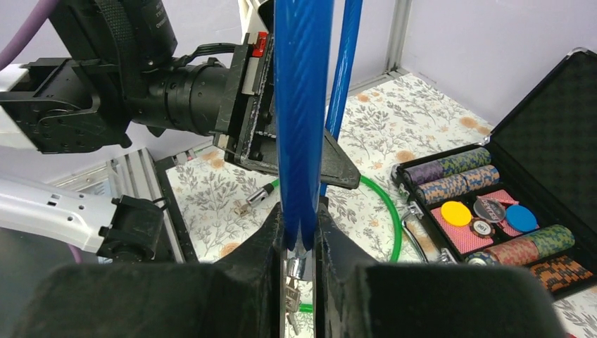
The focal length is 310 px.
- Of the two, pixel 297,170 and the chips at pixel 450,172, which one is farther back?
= chips at pixel 450,172
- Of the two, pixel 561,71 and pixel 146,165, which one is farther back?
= pixel 146,165
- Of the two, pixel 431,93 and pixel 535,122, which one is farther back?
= pixel 431,93
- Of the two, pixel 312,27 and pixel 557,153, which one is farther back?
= pixel 557,153
